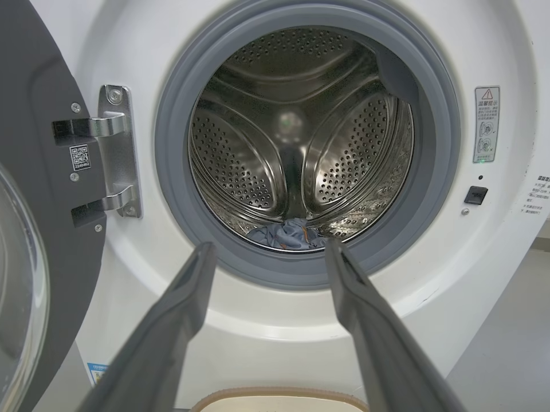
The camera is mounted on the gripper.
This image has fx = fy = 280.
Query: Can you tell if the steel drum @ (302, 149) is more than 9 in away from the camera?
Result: Yes
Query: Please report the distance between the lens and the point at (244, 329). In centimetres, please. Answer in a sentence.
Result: The depth of the point at (244, 329) is 38.1 cm.
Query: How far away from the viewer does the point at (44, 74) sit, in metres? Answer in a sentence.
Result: The estimated depth of the point at (44, 74) from the camera is 0.179 m.
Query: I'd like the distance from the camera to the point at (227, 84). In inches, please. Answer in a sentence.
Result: Along the camera's viewing axis, the point at (227, 84) is 19.8 in out.
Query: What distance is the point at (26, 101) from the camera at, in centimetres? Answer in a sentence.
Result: The estimated depth of the point at (26, 101) from the camera is 17.2 cm.
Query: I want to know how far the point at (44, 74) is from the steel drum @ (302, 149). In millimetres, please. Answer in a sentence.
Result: The Euclidean distance from the point at (44, 74) to the steel drum @ (302, 149) measures 436 mm.
